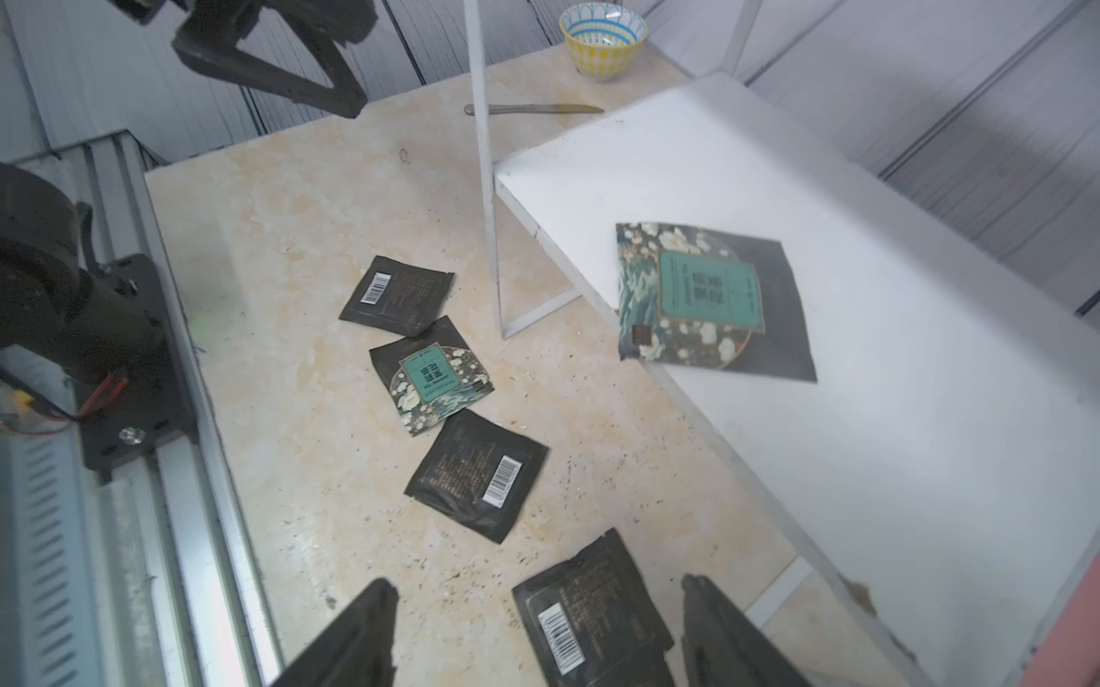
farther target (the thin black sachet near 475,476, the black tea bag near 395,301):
the black tea bag
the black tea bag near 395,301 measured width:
3.4 in
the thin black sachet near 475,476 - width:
3.3 in
